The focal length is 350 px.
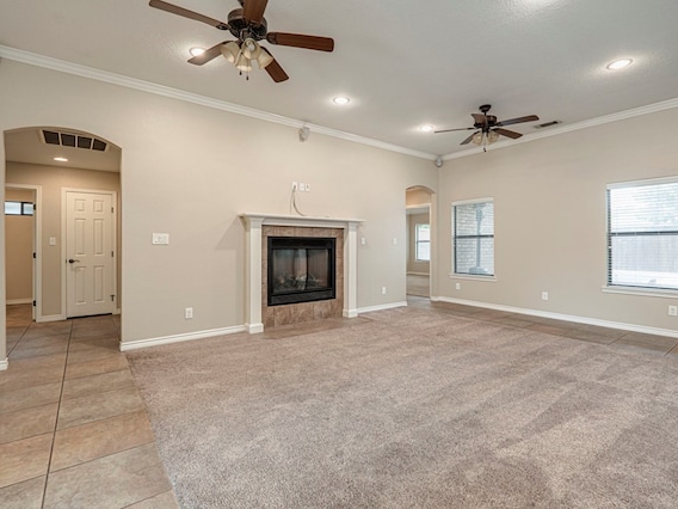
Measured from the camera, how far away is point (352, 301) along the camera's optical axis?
5674 millimetres

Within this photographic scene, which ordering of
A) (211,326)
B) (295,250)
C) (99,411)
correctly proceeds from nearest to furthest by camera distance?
(99,411) < (211,326) < (295,250)

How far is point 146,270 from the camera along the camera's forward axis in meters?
3.97

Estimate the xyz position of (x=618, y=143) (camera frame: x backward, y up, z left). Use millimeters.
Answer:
(-4859, 1559, -3956)

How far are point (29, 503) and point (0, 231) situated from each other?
2.77 meters

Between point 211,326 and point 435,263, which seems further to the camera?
point 435,263

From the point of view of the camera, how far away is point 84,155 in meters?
5.34

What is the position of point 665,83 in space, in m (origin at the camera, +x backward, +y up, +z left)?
(-3.90, 1.94, -3.70)

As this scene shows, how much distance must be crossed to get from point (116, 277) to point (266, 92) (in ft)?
14.4

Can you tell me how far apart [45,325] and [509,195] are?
7798 millimetres

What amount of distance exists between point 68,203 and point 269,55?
5182 millimetres

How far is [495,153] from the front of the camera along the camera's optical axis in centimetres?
632

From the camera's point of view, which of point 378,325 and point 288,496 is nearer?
point 288,496

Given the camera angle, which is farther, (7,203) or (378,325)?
(7,203)

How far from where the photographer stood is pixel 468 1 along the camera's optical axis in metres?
2.63

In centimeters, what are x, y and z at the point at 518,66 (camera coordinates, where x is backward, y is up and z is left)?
(-355, 194, -185)

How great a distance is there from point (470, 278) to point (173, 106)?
5724mm

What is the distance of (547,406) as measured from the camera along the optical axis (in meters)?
2.51

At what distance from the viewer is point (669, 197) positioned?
4516 millimetres

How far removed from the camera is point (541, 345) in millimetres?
4038

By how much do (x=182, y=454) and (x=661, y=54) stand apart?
5.19m

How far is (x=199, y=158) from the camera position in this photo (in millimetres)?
4345

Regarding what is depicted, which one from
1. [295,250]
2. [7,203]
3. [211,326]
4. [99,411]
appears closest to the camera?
[99,411]
